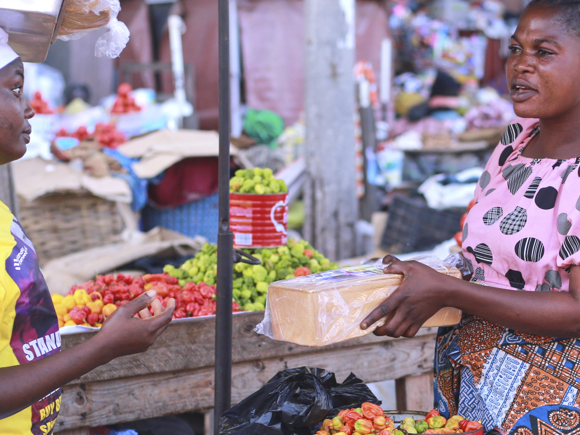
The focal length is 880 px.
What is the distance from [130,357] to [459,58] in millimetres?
11392

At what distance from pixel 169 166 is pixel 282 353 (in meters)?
3.78

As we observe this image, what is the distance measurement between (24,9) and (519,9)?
15349mm

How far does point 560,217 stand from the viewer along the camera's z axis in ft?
6.55

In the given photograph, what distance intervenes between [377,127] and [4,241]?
9086mm

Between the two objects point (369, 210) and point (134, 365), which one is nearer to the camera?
point (134, 365)

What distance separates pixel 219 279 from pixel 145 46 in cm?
938

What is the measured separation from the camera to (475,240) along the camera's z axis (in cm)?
221

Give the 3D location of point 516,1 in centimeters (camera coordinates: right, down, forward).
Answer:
(413, -394, 1644)

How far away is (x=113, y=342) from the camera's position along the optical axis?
176 cm

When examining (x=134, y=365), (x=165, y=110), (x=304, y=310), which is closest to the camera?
(x=304, y=310)

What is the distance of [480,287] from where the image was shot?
1.96 metres

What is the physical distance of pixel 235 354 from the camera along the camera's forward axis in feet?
10.3

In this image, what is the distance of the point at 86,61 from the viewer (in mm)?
12359

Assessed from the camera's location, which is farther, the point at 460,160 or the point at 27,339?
the point at 460,160

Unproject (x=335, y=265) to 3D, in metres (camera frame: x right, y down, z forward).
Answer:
(0.19, 0.20, 3.74)

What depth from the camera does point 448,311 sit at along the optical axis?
6.91 feet

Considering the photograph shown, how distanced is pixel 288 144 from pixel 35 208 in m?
3.85

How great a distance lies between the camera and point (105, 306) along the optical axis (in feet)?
9.86

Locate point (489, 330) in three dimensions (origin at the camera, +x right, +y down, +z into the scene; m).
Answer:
(0.48, 0.28, 2.17)

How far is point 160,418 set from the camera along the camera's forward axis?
3.53 metres

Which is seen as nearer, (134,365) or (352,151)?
(134,365)

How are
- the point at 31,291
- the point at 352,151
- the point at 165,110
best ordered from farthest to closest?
the point at 165,110
the point at 352,151
the point at 31,291
